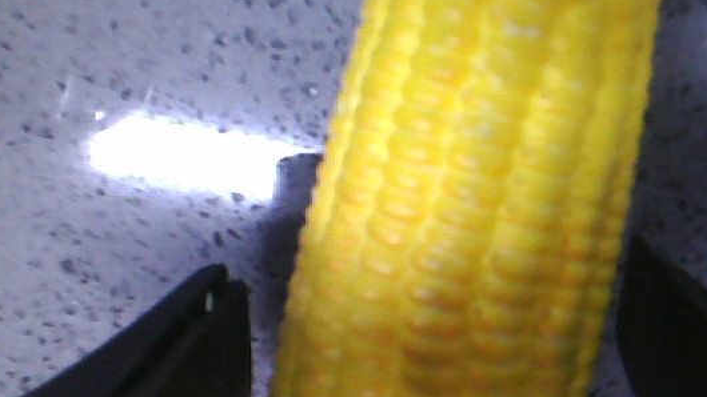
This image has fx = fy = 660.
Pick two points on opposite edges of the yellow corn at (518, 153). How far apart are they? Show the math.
Actual span ~ 4.5 cm
Endpoints: (335, 117), (632, 176)
Span in the image = sqrt((632 - 335)**2 + (176 - 117)**2) = 303 px
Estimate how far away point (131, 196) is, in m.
0.14
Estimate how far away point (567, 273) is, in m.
0.09
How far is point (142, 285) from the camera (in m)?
0.14
